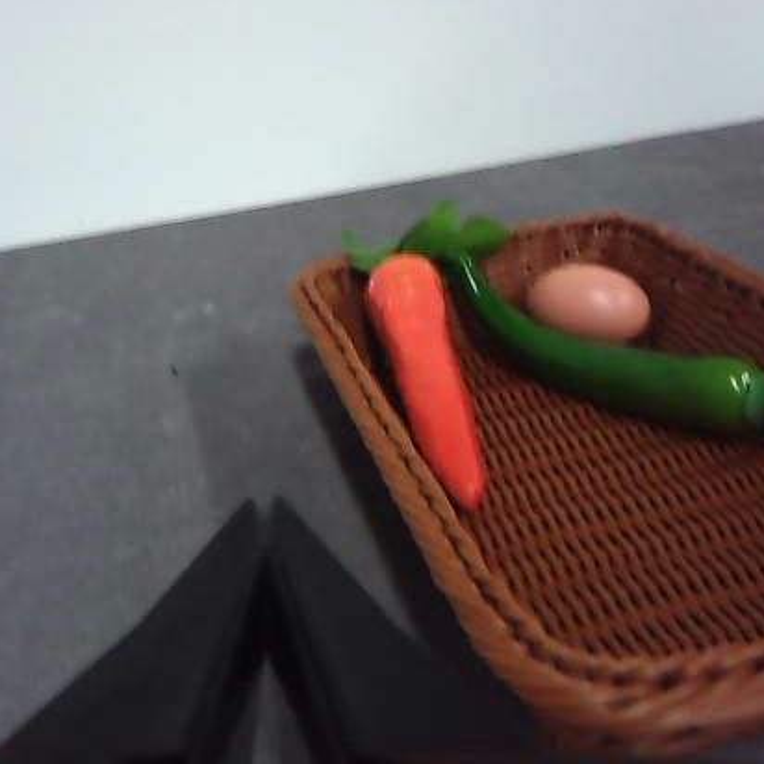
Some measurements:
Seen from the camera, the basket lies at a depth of 0.298 m.
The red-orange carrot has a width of 0.029 m.
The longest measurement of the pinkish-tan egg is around 0.058 m.
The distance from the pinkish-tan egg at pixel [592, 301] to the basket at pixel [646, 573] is 0.155 m.
